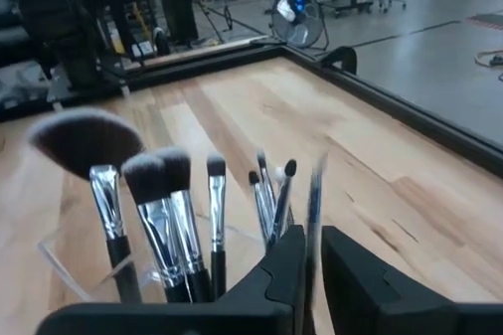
(1) Sorting by position in the frame with the lowest in the image listed first, which of the silver ferrule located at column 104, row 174 or the dark handle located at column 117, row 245 comes first?
Solution: the dark handle
(2) Imagine arms parked at each side of the frame. Which arm, right or left, would need to stretch more to reach the dark handle?
Solution: right
